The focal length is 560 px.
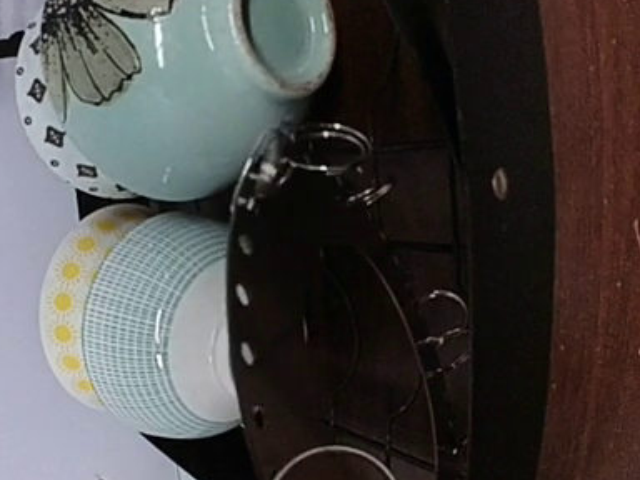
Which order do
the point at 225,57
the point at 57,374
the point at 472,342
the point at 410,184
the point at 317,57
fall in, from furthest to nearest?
the point at 57,374, the point at 410,184, the point at 317,57, the point at 225,57, the point at 472,342

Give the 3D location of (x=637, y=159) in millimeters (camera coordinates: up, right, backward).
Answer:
(25, 100, -156)

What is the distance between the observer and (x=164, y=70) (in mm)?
162

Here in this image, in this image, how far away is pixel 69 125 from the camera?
0.576 ft

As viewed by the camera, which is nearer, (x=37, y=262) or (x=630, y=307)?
(x=630, y=307)

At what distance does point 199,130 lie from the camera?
0.177m

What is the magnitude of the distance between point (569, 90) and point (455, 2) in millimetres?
69

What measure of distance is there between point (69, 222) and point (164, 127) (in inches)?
9.61

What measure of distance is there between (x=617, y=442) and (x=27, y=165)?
379 millimetres

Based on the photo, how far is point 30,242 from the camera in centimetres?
36.1

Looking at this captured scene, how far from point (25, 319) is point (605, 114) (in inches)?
14.91

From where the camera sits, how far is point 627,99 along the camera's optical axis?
0.154 m

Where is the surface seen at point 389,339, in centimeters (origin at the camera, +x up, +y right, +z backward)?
(-4.2, 3.0, -23.8)

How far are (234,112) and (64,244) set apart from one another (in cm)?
15.2

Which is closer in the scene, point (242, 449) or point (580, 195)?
point (580, 195)

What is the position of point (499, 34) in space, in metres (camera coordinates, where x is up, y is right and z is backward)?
(0.053, 0.047, -0.134)

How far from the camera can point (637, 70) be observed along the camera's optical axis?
0.149 m

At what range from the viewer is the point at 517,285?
14.7 centimetres

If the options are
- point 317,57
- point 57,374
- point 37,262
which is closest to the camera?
point 317,57

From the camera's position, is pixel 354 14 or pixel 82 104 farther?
pixel 354 14

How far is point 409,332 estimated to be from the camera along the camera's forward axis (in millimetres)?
219

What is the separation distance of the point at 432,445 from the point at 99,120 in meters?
0.176

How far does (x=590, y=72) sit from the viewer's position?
161 mm
